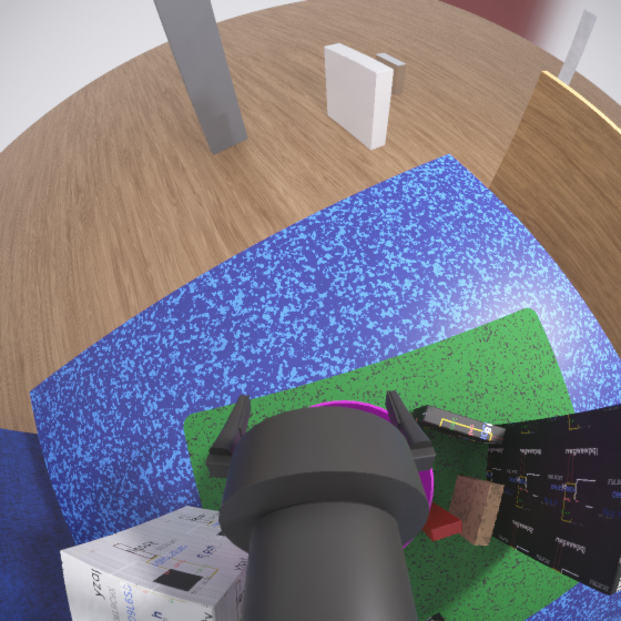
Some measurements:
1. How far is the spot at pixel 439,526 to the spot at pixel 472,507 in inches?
1.4
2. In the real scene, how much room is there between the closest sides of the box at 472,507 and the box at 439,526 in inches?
0.5
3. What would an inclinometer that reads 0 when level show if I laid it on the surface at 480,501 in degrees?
89
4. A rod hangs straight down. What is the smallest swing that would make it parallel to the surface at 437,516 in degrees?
0
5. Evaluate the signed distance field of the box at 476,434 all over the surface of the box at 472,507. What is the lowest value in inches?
1.2
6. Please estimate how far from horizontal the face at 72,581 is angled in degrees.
0
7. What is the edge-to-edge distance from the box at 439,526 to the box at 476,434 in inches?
2.4
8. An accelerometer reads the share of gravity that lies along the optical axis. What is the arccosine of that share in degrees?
22
